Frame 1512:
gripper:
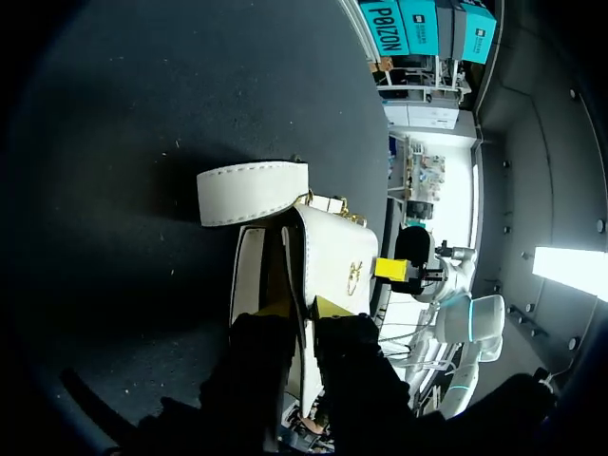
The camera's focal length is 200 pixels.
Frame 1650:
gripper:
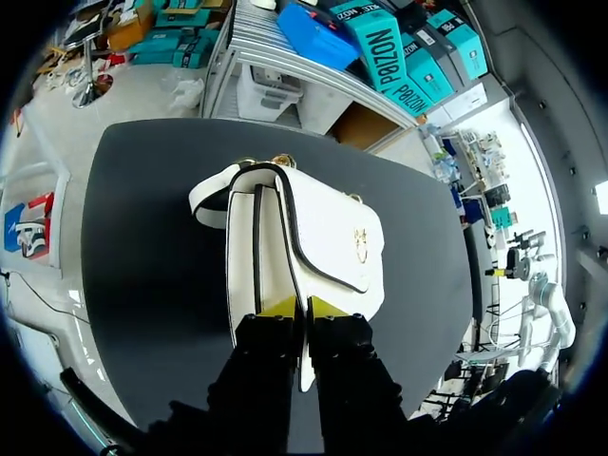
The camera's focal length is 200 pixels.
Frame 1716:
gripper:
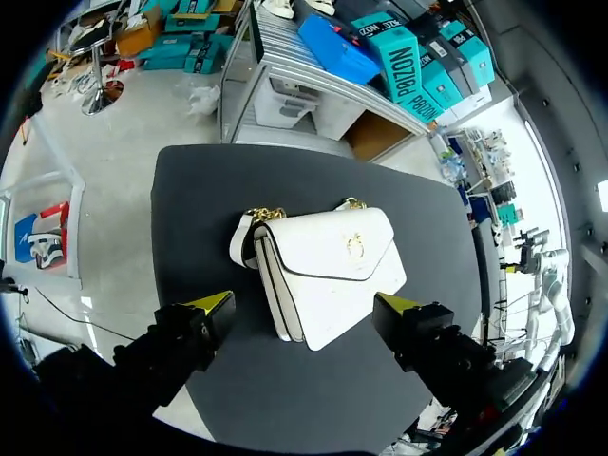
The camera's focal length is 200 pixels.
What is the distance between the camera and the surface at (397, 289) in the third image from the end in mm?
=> 295 millimetres.
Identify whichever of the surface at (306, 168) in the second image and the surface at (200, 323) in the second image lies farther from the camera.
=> The surface at (306, 168) in the second image.
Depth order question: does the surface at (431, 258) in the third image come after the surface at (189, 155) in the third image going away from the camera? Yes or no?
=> Yes.
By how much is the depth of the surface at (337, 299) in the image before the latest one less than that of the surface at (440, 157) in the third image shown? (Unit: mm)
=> 3096 millimetres.
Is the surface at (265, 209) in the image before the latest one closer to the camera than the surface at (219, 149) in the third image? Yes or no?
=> Yes.
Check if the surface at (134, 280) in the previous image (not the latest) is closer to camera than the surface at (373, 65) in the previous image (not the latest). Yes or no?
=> Yes.
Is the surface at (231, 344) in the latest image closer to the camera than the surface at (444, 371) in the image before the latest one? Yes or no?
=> Yes.
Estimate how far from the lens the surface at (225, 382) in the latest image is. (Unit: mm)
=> 164 millimetres.
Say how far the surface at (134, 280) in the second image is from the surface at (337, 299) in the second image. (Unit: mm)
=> 189 millimetres.
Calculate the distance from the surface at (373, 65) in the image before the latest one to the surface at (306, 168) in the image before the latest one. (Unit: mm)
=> 553 millimetres.
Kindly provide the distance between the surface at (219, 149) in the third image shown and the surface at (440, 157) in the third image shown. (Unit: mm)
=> 4382 millimetres.
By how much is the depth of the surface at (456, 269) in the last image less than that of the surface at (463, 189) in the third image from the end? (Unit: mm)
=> 3300 millimetres.
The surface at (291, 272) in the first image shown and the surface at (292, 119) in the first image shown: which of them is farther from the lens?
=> The surface at (292, 119) in the first image shown.
